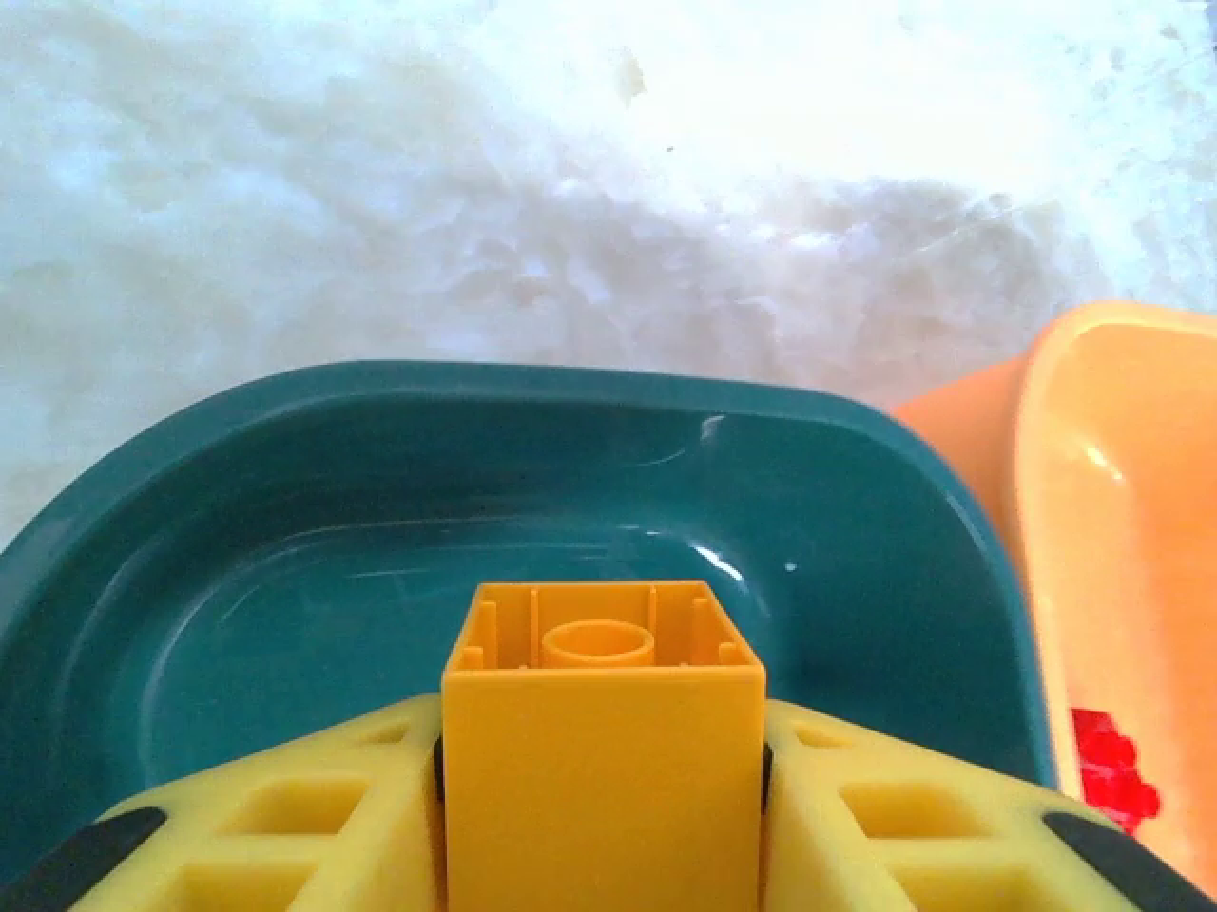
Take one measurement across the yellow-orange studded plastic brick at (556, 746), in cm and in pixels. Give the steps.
Physical span: about 3.1 cm
Edges: (444, 746), (763, 746)
Apparent span = 763 - 444 = 319 px
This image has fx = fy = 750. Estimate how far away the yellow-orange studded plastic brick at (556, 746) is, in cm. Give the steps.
Distance = focal length * physical span / apparent span = 750 * 3.1 / 319 = 7.3 cm
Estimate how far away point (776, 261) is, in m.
0.217
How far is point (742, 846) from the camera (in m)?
0.075
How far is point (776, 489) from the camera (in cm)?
14.6
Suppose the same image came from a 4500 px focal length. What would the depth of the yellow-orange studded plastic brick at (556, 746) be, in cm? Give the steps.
Distance = focal length * physical span / apparent span = 4500 * 3.1 / 319 = 43.7 cm
